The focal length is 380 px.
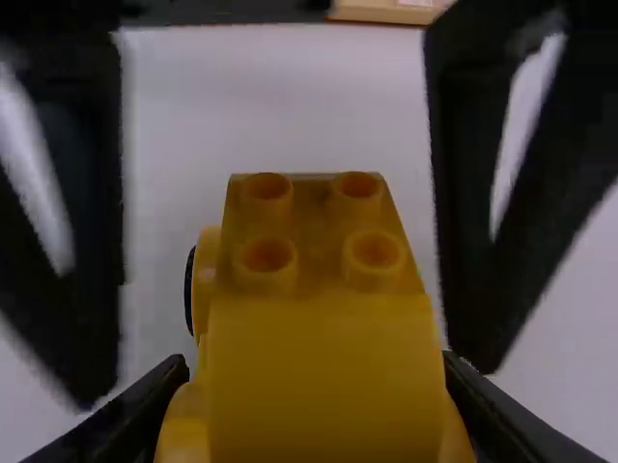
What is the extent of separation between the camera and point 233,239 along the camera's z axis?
7.1 cm

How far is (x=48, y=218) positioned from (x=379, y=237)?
5.79 inches

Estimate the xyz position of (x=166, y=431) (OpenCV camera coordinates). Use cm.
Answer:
(-2.5, 3.4, 6.4)

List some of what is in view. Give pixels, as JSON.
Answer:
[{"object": "dark wheel", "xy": [187, 291]}]

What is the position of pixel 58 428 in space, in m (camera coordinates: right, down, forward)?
(-0.065, 0.050, 0.097)

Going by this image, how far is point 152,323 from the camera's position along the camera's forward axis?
0.394 feet

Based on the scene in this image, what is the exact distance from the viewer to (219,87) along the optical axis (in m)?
0.25

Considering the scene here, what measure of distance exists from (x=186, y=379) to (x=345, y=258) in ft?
0.18

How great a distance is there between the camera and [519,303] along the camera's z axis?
0.203ft

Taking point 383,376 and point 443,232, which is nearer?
point 383,376

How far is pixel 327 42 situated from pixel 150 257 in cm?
26.2

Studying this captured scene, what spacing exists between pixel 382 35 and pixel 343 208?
1.091 ft

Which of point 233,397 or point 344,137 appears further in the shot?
point 344,137

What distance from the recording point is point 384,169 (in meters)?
0.19

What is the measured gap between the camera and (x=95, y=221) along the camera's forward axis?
0.07 meters

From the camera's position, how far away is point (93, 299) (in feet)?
0.20

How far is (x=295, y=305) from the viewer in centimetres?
6.1

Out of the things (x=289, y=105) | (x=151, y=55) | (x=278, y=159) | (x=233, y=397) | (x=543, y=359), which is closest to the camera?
(x=233, y=397)
